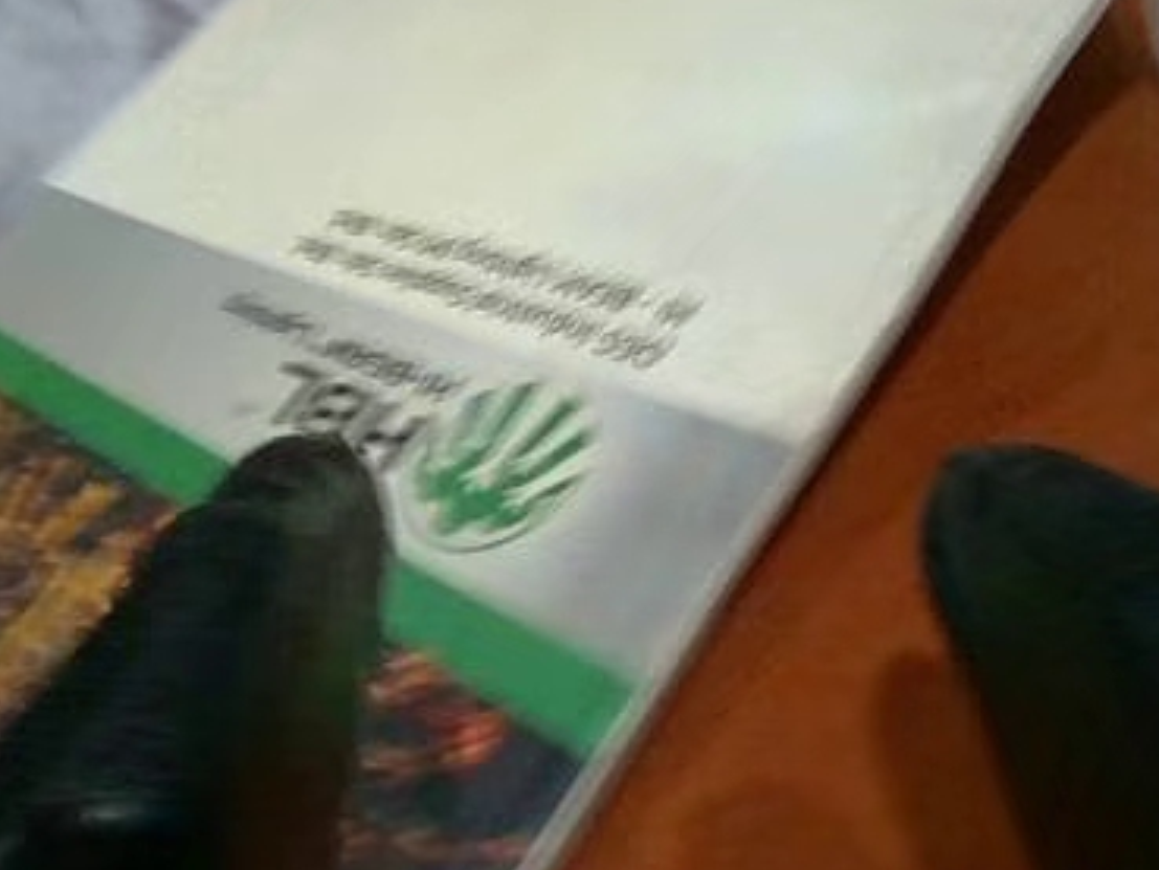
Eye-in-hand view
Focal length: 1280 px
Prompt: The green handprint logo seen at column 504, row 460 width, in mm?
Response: 25 millimeters

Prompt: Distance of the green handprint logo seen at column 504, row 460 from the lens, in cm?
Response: 16.3 centimeters

